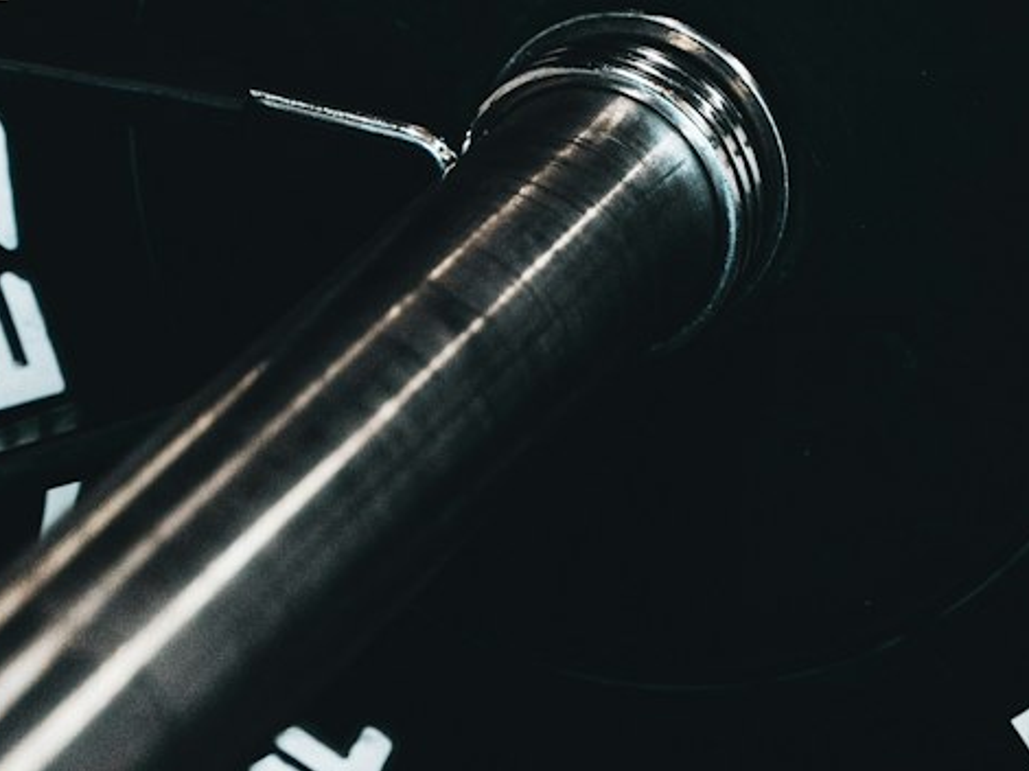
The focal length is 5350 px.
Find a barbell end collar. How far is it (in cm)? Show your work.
Location: (686, 104)
Endpoints: (555, 25), (784, 209)
Span in the image = sqrt((784 - 555)^2 + (209 - 25)^2) = 294 px
Physical span: about 6.1 cm
Distance from the camera = focal length * physical span / span in the image = 5350 * 6.1 / 294 = 111.0 cm
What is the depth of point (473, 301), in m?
1.010
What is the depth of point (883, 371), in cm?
112.6
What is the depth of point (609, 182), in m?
1.058
